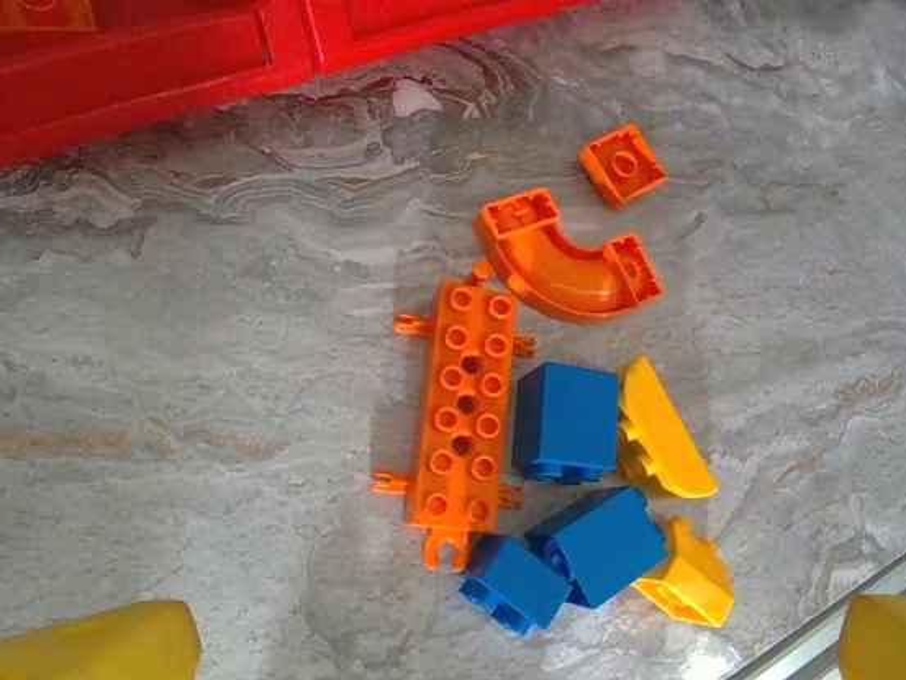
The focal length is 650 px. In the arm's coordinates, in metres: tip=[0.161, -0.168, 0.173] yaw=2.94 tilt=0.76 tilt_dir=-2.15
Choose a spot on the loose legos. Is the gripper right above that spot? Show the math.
Loose legos: pixel (567, 418)
Where the gripper would land: (372, 589)
Error right in the image: about 0.066 m
Error up in the image: about 0.063 m
Image right, in the arm's axes = (cos(yaw), sin(yaw)) = (cos(2.94), sin(2.94)) = (-0.980, 0.200)
Image up, in the arm's axes = (-sin(yaw), cos(yaw)) = (-0.200, -0.980)
Move = error right * image right + error up * image up = 0.066 * (-0.980, 0.200) + 0.063 * (-0.200, -0.980) = (-0.077, -0.049) m
Goal = tip + move = (0.161, -0.168) + (-0.077, -0.049) = (0.084, -0.217) m
Length of the move = sqrt((-0.077)^2 + (-0.049)^2) = 0.091 m
Lined up (within 0.02 m)? 0.091 >= 0.02, so no
